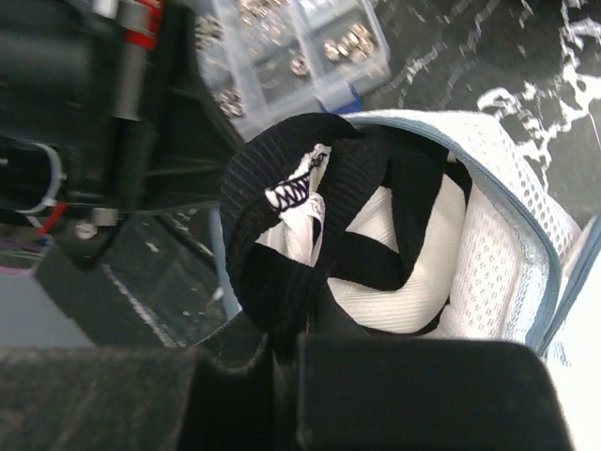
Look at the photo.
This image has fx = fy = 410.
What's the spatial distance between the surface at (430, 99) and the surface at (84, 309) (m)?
0.333 m
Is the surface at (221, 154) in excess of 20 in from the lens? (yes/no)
No
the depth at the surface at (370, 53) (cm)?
28.7 cm
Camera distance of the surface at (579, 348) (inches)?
6.8 in
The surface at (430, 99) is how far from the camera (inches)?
10.8 in
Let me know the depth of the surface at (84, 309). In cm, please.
36.3 cm
